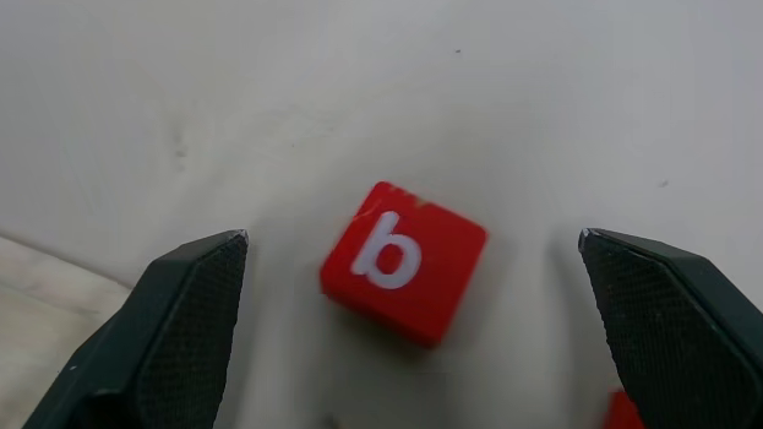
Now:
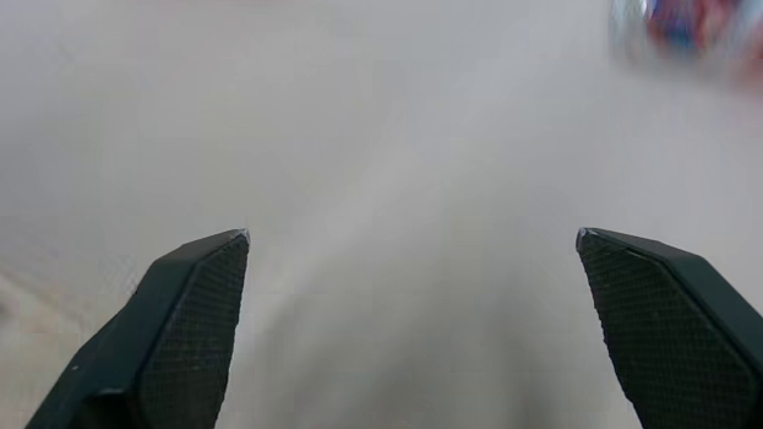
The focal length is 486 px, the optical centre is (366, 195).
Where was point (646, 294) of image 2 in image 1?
on the gripper
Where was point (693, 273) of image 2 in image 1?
on the gripper
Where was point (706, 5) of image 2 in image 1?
out of view
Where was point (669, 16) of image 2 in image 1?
out of view
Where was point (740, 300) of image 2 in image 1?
on the gripper
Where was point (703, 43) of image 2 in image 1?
out of view
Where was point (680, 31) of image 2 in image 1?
out of view
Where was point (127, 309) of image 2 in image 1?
on the gripper
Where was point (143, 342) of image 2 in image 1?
on the gripper
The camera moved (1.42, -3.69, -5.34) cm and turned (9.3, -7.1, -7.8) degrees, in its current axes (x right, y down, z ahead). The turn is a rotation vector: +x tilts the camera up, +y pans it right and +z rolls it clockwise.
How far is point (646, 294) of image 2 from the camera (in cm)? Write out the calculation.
In image 1: it moves with the camera, so can't triangulate
Depth ~ 7.8 cm
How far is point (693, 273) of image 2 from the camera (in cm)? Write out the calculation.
In image 1: it moves with the camera, so can't triangulate
Depth ~ 7.2 cm
